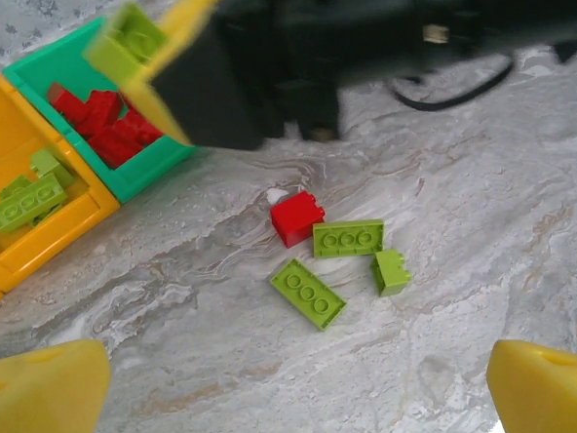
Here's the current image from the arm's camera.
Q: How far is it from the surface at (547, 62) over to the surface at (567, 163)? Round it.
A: Roughly 16 cm.
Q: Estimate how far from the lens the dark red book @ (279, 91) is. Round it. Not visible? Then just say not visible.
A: not visible
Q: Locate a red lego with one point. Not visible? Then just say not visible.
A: (295, 217)
